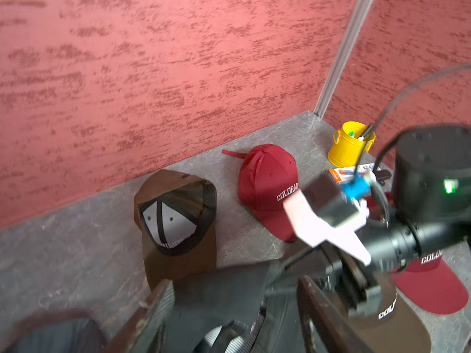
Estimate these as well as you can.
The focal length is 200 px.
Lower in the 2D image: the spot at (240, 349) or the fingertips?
the spot at (240, 349)
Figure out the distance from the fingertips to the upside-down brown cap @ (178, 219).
approx. 17.2in
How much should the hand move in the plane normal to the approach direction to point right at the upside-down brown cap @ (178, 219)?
5.7in left, then 9.2in down
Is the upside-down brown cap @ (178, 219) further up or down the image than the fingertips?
up
